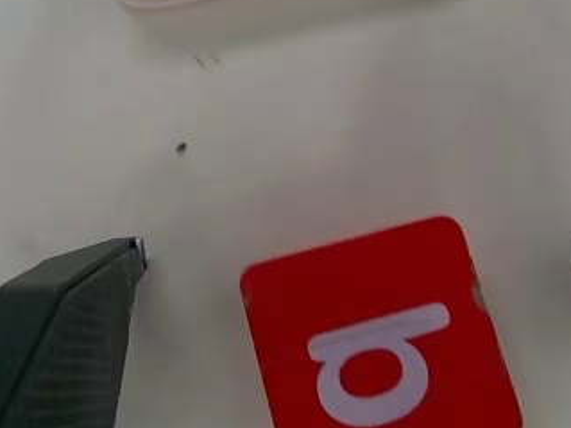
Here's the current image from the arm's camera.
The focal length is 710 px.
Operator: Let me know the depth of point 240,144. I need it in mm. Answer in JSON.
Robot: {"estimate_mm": 110}
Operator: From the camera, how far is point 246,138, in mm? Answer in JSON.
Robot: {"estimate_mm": 110}
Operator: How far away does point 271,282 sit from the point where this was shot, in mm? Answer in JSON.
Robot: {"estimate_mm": 96}
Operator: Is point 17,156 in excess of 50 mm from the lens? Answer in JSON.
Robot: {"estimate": true}
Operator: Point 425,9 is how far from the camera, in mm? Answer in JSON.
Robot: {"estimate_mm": 112}
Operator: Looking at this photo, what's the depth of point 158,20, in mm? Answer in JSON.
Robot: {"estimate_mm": 113}
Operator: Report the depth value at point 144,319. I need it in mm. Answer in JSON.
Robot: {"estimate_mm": 105}
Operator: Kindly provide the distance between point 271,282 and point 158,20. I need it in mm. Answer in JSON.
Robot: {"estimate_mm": 47}
